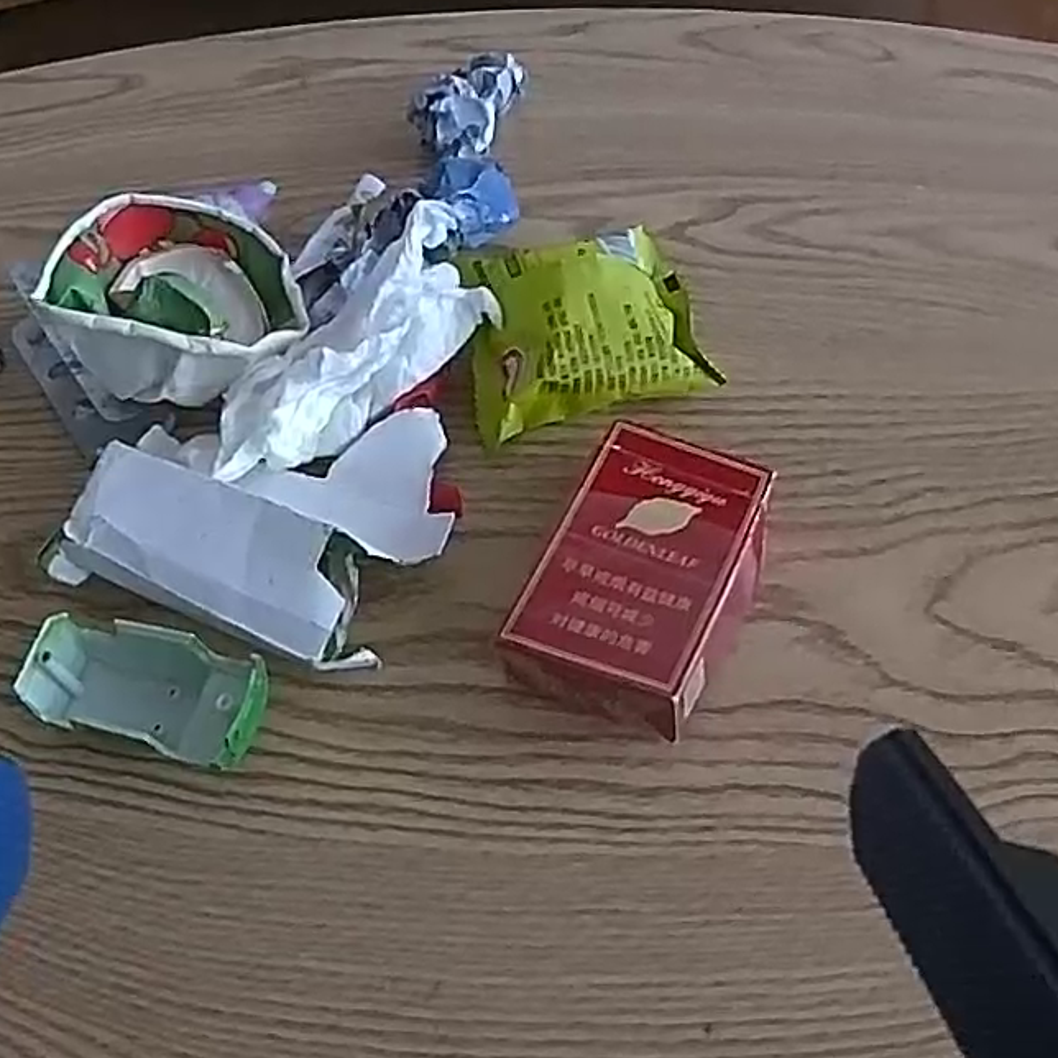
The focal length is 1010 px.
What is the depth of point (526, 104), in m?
0.485
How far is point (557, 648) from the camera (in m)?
0.275
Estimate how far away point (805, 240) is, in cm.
40.5
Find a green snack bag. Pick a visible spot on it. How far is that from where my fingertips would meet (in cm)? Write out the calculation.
Where the fingertips would meet: at (452, 752), depth ≈ 12.9 cm
Green snack bag: at (598, 319), depth ≈ 33.4 cm
Ahead = object depth − fingertip depth = 33.4 − 12.9 = 20.5 cm
Right of the fingertips ≈ 5.1 cm
Down from the fingertips ≈ -8.8 cm
Total distance = √(ahead² + right² + down²) = √(20.5² + 5.1² + (-8.8)²) = 22.9 cm
